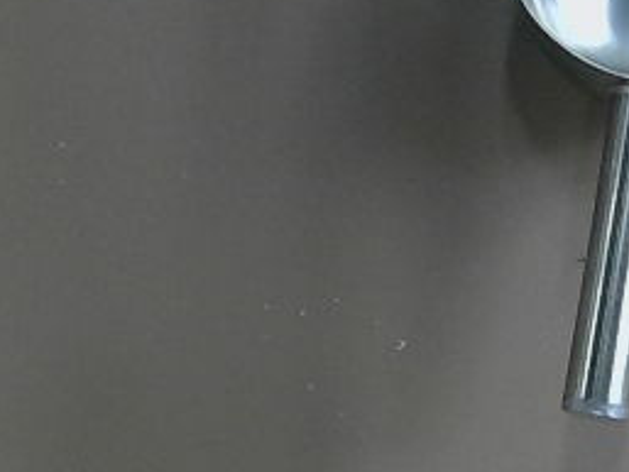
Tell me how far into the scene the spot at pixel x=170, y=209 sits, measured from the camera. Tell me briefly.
37.9 cm from the camera.
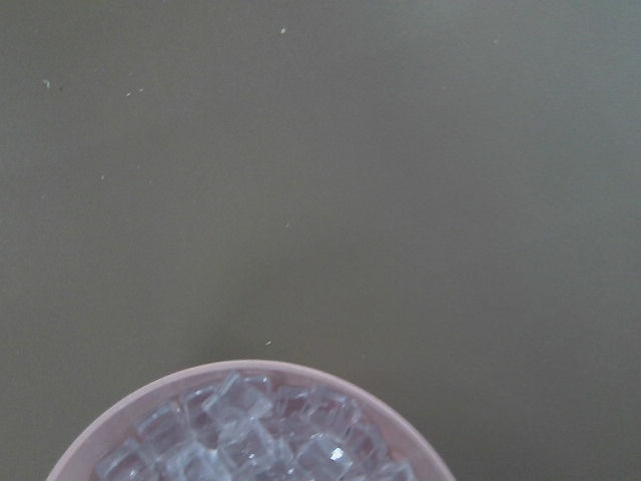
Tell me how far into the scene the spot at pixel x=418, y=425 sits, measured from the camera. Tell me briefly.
28.9 cm from the camera.
